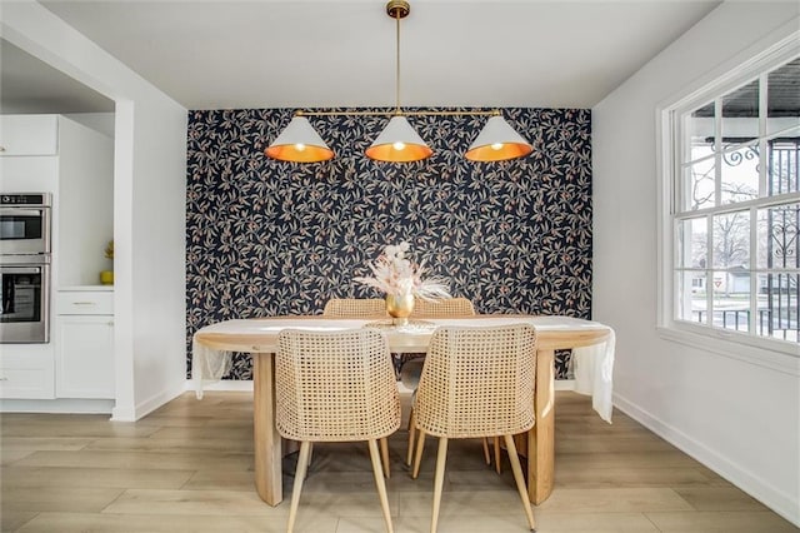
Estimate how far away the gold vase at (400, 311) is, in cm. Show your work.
Opposite edges: (401, 293), (401, 325)
Actual size ≈ 17.2 cm
Apparent size = 325 - 293 = 32 px
Focal length ≈ 420 px
Distance = focal length · actual size / apparent size = 420 · 17.2 / 32 = 225.8 cm
